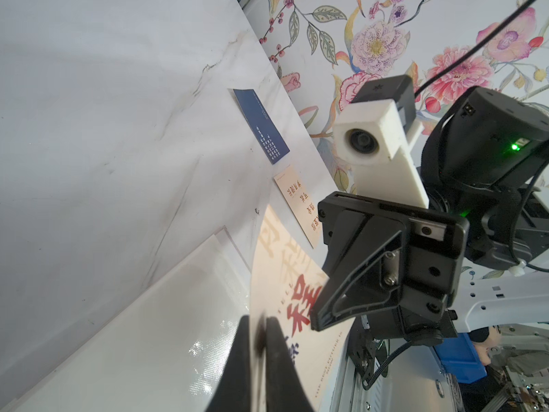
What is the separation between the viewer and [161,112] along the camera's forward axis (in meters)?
0.267

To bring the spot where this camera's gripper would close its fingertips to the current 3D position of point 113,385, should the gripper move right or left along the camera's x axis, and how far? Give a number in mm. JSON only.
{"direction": "left", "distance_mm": 101}

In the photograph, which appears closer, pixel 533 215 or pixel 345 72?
pixel 533 215

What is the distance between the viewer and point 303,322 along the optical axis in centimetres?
12.6

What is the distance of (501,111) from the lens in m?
0.154

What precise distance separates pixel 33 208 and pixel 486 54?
30.12 inches

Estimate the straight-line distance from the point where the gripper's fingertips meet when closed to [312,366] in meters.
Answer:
0.061

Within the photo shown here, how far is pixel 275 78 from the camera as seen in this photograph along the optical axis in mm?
596

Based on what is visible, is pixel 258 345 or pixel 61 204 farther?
pixel 61 204

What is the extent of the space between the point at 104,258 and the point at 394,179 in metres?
0.219

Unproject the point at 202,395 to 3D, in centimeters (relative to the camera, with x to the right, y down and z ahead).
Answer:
(-5.9, 14.5, 19.0)

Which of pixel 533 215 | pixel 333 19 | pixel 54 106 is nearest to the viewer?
pixel 54 106

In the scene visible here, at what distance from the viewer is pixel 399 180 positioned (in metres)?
0.157

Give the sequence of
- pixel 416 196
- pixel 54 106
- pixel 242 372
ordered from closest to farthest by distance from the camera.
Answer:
pixel 242 372 < pixel 416 196 < pixel 54 106

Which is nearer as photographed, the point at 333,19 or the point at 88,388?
the point at 88,388

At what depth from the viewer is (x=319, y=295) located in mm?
138

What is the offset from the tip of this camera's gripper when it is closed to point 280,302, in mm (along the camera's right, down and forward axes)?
(6, -7, 11)

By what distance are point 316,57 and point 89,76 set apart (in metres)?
0.576

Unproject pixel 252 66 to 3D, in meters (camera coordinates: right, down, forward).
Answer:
(-0.052, -0.298, 0.517)

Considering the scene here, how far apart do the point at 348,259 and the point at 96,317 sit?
176 millimetres

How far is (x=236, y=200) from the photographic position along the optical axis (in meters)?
0.314

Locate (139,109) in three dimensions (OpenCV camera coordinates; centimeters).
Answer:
(-14.8, -9.9, 24.6)

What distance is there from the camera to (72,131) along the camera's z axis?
0.615 ft

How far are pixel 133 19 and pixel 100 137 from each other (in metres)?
0.191

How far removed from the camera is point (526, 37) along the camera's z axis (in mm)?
468

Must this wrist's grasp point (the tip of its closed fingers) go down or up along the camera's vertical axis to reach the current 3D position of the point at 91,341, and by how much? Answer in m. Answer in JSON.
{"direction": "down", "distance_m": 0.035}

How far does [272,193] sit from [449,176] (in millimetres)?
246
